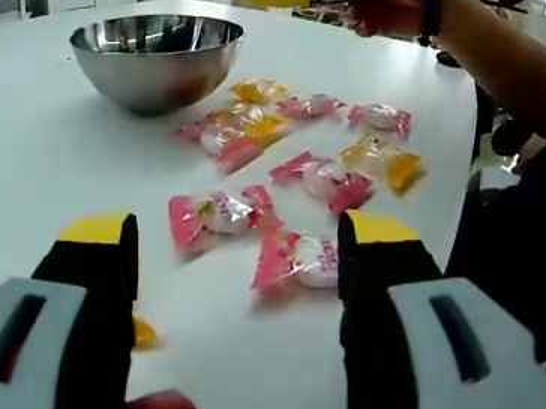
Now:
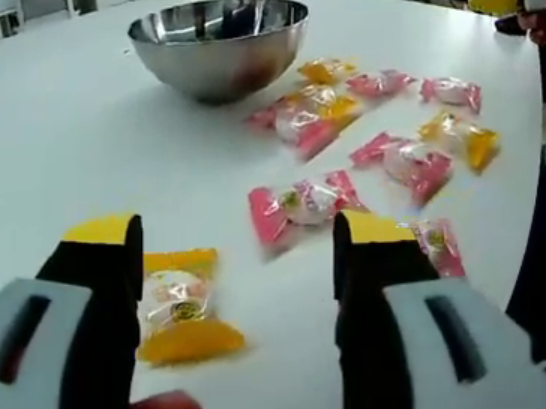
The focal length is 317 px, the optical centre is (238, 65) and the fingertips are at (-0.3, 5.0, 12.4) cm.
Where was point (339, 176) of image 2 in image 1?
[257, 190]
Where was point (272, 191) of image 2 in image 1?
[190, 199]
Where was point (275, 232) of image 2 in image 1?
[189, 238]
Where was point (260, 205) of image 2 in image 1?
[178, 212]
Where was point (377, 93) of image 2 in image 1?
[304, 115]
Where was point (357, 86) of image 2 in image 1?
[286, 107]
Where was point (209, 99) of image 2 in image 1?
[141, 110]
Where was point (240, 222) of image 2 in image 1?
[159, 227]
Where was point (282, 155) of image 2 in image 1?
[205, 167]
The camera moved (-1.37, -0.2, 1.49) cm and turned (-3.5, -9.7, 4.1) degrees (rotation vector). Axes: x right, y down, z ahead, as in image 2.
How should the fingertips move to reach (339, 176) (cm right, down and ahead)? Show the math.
In image 1: (257, 190)
Lens distortion: too large to triangulate
Estimated depth ≈ 20.8 cm
Right of the camera ≈ 7.2 cm
Down from the camera ≈ 7.9 cm
From the fingertips = (right, down, depth) − fingertips = (7.2, 7.9, 20.8) − (-0.3, 5.0, 12.4) = (7.5, 2.9, 8.4) cm
Would closing now pinch that exact spot? no
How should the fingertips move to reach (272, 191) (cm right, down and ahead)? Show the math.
In image 1: (190, 199)
Lens distortion: too large to triangulate
Estimated depth ≈ 20.2 cm
Right of the camera ≈ 2.3 cm
Down from the camera ≈ 8.5 cm
From the fingertips = (right, down, depth) − fingertips = (2.3, 8.5, 20.2) − (-0.3, 5.0, 12.4) = (2.6, 3.5, 7.8) cm
Would closing now pinch that exact spot? no
